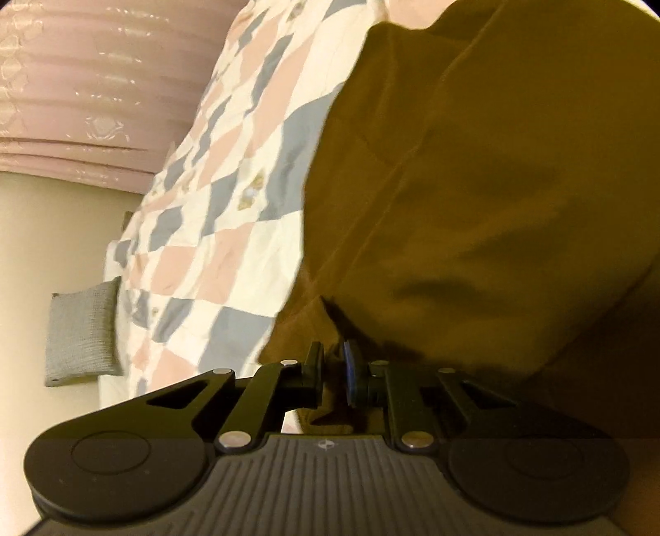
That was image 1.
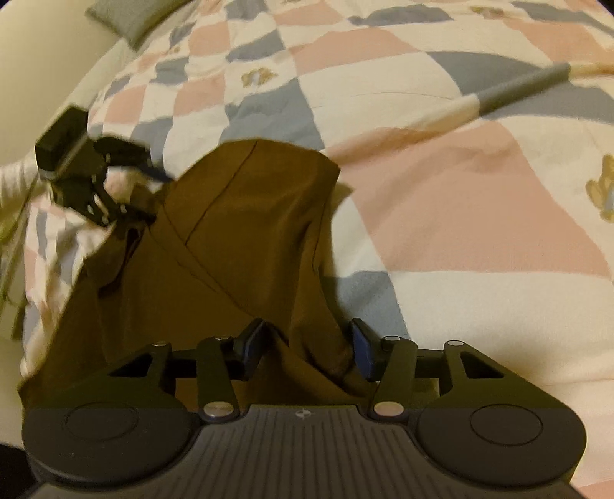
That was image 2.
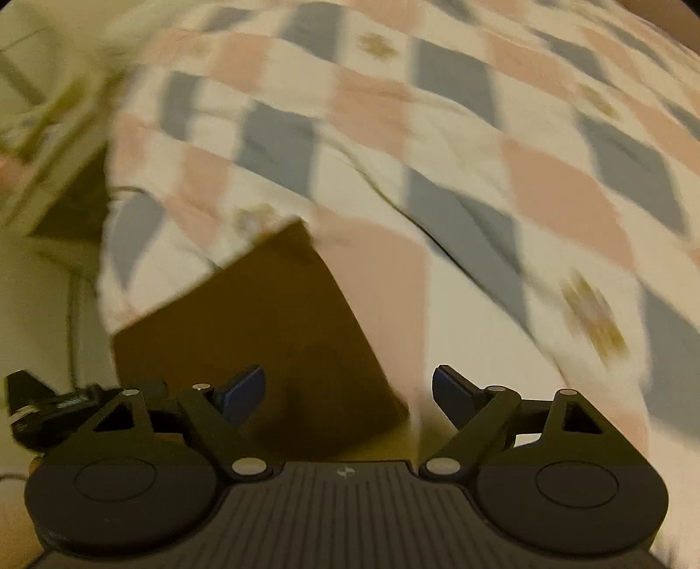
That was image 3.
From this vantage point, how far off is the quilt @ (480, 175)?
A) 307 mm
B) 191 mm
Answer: A
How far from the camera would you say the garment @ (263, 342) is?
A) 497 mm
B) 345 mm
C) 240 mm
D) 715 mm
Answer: C
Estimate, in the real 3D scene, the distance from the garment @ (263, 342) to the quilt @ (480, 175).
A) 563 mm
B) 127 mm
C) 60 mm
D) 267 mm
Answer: D
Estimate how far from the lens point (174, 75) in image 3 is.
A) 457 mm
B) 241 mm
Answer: A
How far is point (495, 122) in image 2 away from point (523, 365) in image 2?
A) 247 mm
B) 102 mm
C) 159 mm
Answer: C
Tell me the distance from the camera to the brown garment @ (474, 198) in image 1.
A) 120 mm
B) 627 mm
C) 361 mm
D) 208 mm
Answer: A
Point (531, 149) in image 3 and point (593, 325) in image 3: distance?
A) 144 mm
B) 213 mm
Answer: B
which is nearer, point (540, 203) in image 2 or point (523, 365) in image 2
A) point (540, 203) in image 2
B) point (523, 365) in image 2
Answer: B
